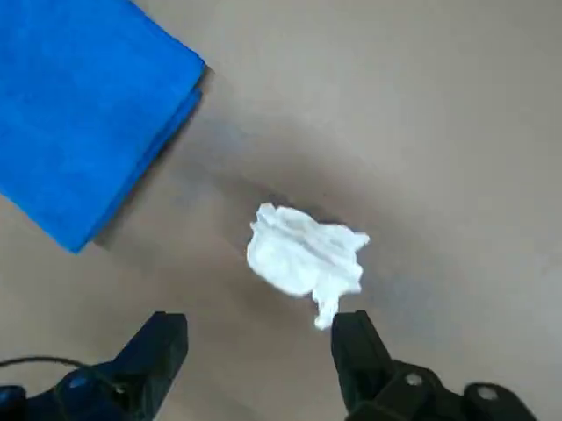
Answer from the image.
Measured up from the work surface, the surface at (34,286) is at 0.0 cm.
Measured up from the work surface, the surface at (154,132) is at 2.5 cm.
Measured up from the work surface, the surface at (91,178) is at 2.8 cm.
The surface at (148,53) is 2.2 cm above the work surface.
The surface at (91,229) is 2.9 cm above the work surface.
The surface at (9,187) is 2.8 cm above the work surface.
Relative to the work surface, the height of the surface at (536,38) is 0.0 cm.
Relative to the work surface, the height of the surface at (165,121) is 2.4 cm.
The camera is 27.3 cm above the work surface.
